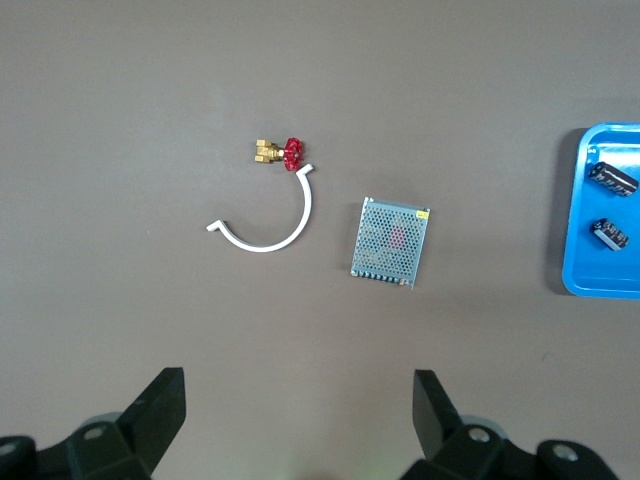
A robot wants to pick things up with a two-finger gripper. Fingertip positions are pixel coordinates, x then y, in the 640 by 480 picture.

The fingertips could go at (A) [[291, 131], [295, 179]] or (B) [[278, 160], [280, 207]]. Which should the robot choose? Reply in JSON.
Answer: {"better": "A", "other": "slips"}

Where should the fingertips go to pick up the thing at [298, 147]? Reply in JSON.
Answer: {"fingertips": [[281, 154], [308, 156]]}

